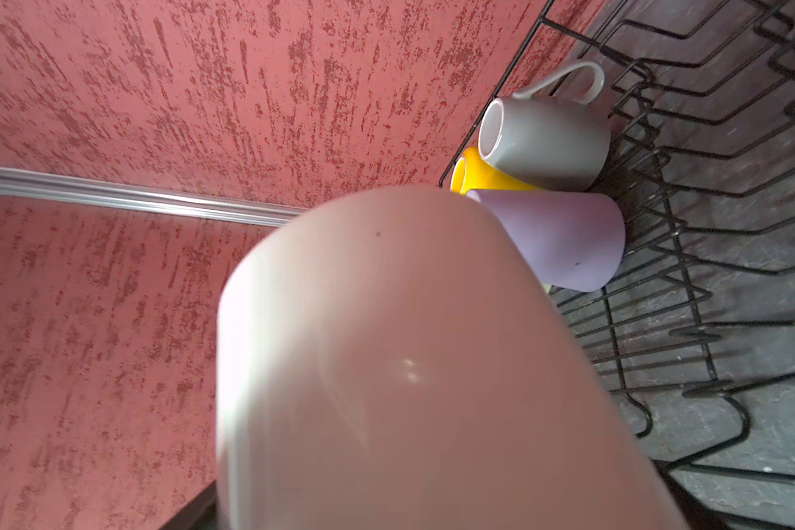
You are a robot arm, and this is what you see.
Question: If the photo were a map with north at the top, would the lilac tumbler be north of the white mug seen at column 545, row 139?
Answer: no

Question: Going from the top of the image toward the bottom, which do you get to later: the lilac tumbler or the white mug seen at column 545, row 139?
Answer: the lilac tumbler

